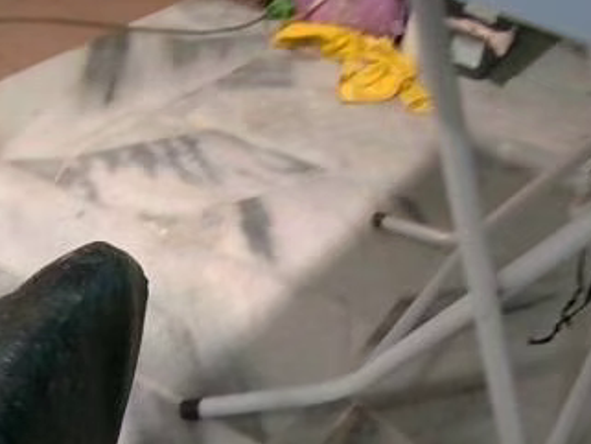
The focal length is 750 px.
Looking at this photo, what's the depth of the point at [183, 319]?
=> About 1.082 m
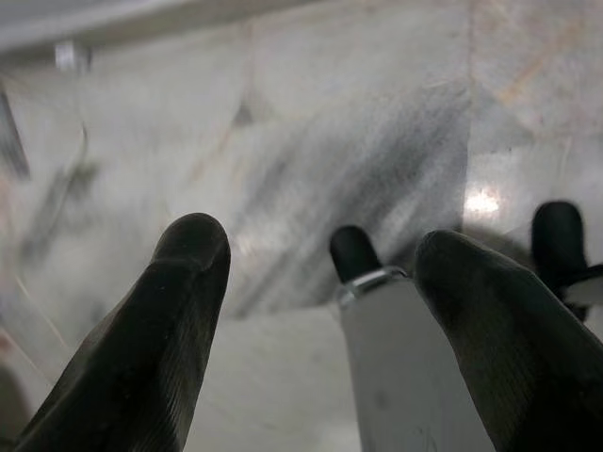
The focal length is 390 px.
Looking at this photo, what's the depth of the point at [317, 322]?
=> About 0.622 m
